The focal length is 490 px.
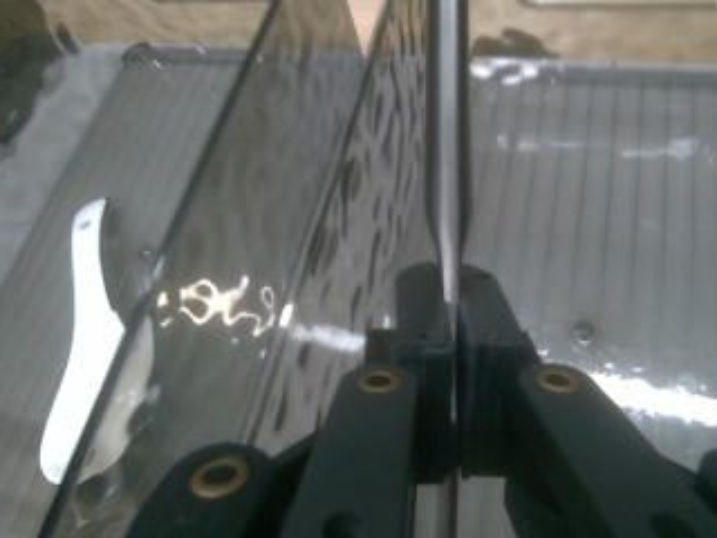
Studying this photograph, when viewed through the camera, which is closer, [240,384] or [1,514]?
[240,384]

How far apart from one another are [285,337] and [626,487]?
0.274ft

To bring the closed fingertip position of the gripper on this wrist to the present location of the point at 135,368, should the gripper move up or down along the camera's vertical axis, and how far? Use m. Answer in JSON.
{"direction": "down", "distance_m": 0.019}

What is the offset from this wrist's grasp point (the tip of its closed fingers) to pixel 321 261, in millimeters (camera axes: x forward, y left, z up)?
(21, 28, 9)

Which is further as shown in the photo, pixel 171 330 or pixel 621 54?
pixel 621 54

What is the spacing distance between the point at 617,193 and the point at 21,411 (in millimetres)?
264

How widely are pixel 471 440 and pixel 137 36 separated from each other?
0.303m

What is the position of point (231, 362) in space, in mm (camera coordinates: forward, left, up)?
(172, 43, -32)

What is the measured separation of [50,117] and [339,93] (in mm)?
154

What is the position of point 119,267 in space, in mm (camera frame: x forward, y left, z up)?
(228, 107, 0)

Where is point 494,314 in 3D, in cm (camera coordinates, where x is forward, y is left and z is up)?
(8.3, -2.4, -0.8)

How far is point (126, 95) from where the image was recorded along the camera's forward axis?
11.08 inches

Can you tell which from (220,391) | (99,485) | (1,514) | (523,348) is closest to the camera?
(523,348)

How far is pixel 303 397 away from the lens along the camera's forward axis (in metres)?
0.128

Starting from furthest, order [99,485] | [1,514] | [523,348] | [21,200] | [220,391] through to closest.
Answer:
[21,200] > [1,514] > [220,391] > [99,485] > [523,348]

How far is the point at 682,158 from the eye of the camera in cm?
18.6

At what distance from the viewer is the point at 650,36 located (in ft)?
0.631

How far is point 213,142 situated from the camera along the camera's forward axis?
0.488 ft

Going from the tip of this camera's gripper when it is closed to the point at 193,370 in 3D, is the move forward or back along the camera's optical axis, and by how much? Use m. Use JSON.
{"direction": "forward", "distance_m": 0.042}

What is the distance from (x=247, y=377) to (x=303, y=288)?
73 millimetres

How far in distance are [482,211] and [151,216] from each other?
15.7cm

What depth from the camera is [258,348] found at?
0.188 m

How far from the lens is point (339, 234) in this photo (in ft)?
0.459

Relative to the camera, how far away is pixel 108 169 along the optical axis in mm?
262

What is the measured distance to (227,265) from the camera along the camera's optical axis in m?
0.162

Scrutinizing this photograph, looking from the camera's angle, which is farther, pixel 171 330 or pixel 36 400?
pixel 36 400

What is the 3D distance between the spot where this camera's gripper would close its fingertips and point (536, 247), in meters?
0.094
